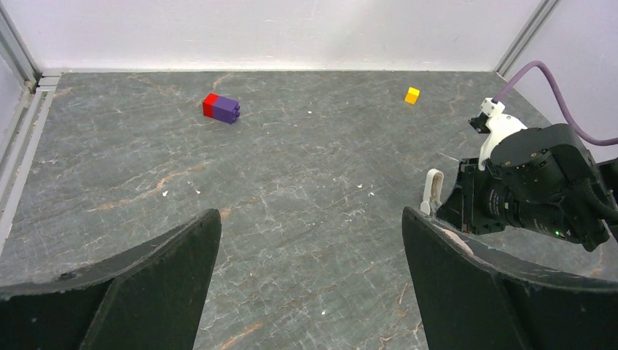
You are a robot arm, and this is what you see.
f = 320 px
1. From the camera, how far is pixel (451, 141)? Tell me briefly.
About 67.9 cm from the camera.
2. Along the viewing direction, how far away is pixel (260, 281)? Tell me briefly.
Its depth is about 41.5 cm.
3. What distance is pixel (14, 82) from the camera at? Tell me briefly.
Roughly 56.5 cm from the viewpoint.
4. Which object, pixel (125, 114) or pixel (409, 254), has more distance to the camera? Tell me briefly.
My answer is pixel (125, 114).
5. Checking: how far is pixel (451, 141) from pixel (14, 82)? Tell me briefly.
I'd say 85.1 cm.
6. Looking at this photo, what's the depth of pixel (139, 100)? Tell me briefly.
Maybe 58.9 cm.
